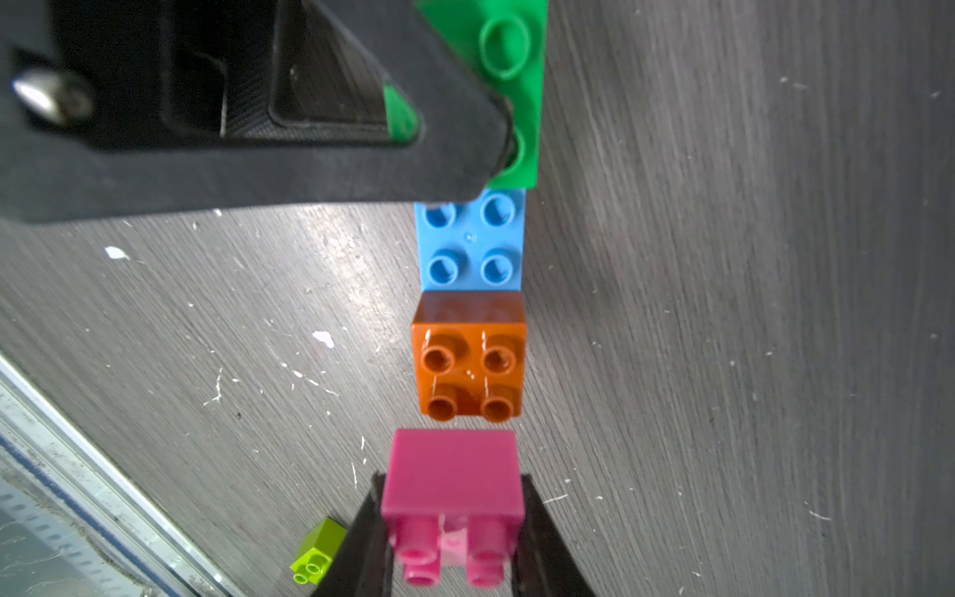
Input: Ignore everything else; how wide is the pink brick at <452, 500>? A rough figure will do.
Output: About 3 cm
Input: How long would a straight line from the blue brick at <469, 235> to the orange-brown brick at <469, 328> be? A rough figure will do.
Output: About 2 cm
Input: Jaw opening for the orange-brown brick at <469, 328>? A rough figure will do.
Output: About 3 cm
